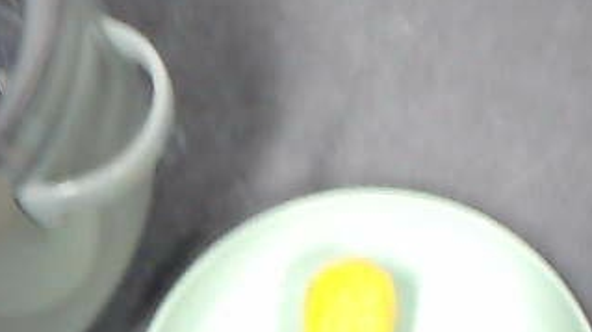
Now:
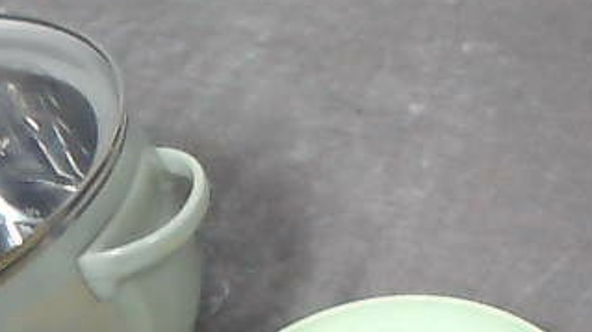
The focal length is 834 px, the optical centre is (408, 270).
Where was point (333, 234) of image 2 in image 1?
[304, 76]
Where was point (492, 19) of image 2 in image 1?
out of view
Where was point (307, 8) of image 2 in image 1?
out of view
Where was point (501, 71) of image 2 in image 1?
out of view
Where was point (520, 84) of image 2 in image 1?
out of view
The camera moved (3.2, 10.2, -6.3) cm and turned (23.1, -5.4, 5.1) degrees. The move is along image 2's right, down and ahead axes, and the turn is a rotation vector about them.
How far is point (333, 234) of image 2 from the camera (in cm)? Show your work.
Same point in image 1: (304, 76)
Lens distortion: small
Without the rotation = (304, 76) rotated by (-23.1, 5.4, -5.1) degrees = (383, 423)
Disparity in y = 423 - 234 = 189 px
Pixels from centre = 423 - 270 = 153 px
Depth = (focal length * move down - pixels from centre * move ahead) / disparity = (834 * 10.2 - 153 * (-6.3)) / 189 = (8506.8 - (-963.9)) / 189 = 9470.7 / 189 = 50.1 cm
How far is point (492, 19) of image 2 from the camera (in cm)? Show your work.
Same point in image 1: out of view, so can't triangulate
Depth ~ 65.6 cm
